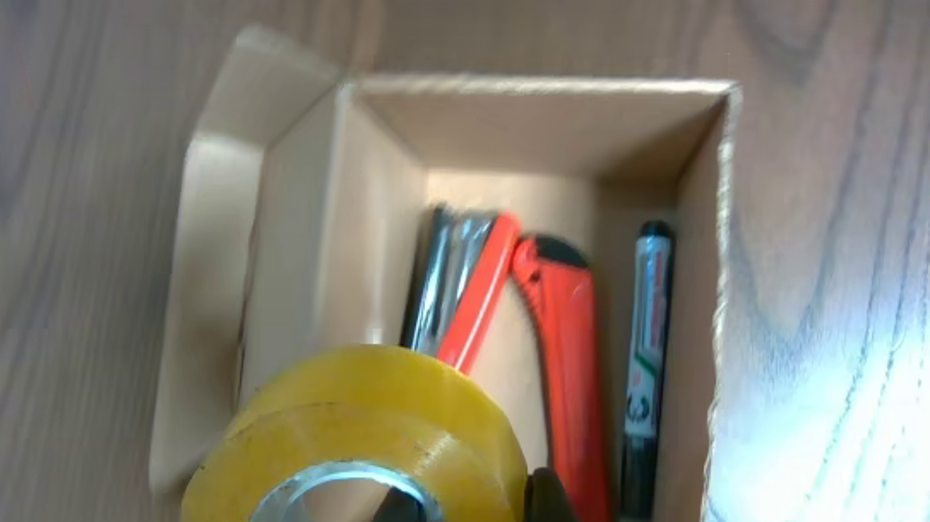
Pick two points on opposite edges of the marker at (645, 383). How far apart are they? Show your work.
Real span: about 13.8 cm
Edge pixels: (636, 517), (656, 222)
Span in the image = sqrt((656 - 636)^2 + (517 - 222)^2) = 296 px
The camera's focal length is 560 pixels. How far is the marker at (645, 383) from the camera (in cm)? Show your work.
Distance = focal length * real span / span in the image = 560 * 13.8 / 296 = 26.1 cm
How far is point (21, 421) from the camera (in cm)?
34.7
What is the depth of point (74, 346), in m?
0.34
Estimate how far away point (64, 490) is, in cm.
33.7
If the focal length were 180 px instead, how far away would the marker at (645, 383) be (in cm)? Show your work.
Distance = focal length * real span / span in the image = 180 * 13.8 / 296 = 8.4 cm
